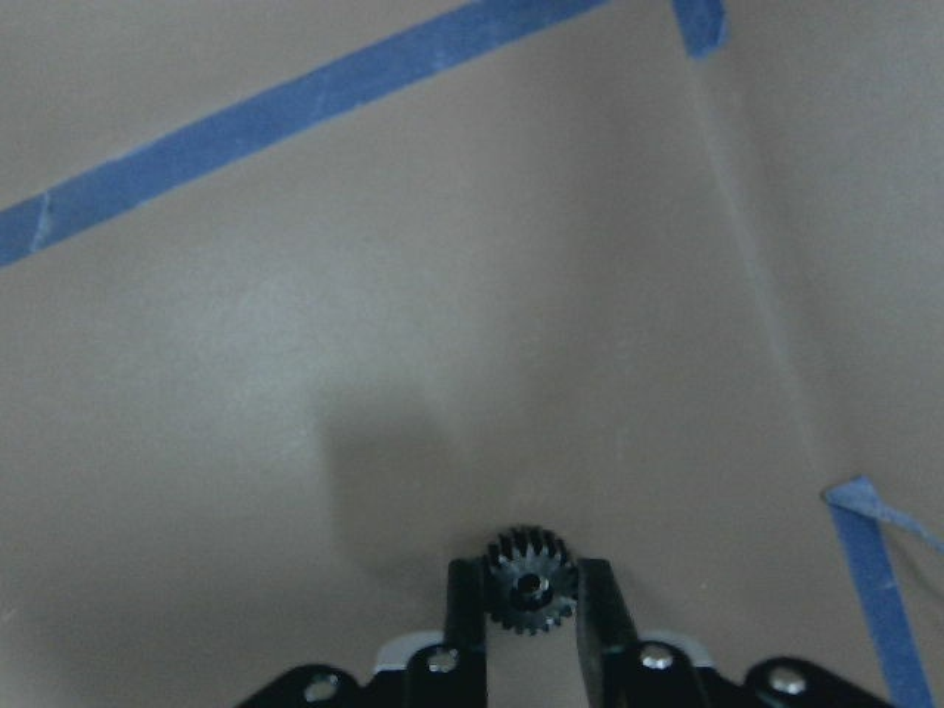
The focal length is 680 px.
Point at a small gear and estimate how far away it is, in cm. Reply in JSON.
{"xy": [533, 571], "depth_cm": 15.4}
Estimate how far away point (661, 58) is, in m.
0.142
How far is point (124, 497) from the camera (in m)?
0.154
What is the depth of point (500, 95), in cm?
14.2
